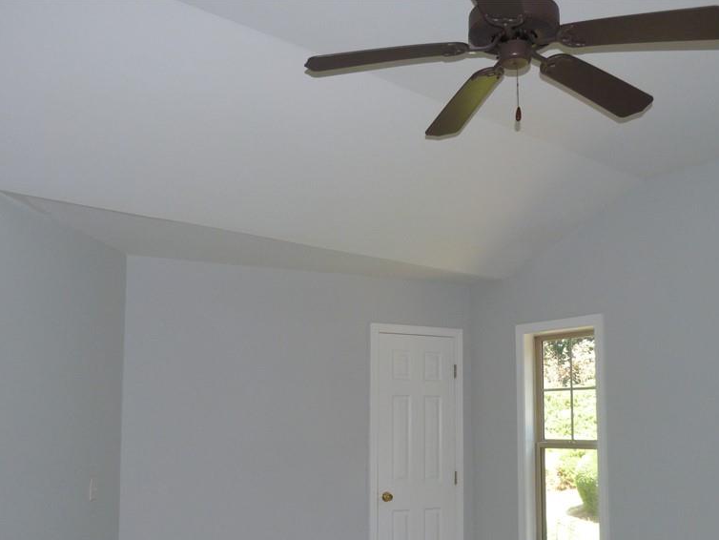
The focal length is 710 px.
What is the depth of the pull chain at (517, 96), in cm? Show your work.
Endpoints: (518, 72), (518, 129)
Real size ≈ 18.4 cm
Size in the image = 129 - 72 = 57 px
Distance from the camera = focal length · real size / size in the image = 710 · 18.4 / 57 = 229.2 cm
